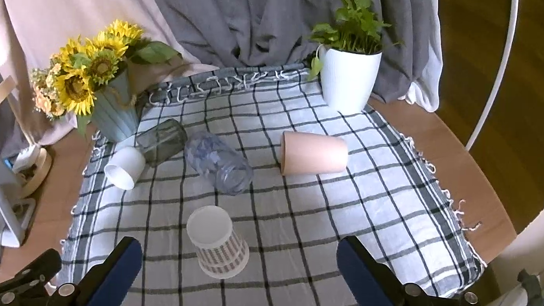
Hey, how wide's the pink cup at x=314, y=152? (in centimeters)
6.7 cm
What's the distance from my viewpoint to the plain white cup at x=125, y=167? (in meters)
The depth is 0.408 m.
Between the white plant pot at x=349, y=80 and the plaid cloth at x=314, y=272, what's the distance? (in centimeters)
I'd say 38.0 cm.
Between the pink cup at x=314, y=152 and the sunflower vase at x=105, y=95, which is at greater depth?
I think the sunflower vase.
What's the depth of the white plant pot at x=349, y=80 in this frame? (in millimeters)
That's 445 mm.
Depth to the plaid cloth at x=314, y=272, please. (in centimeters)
It's about 29.9 cm away.
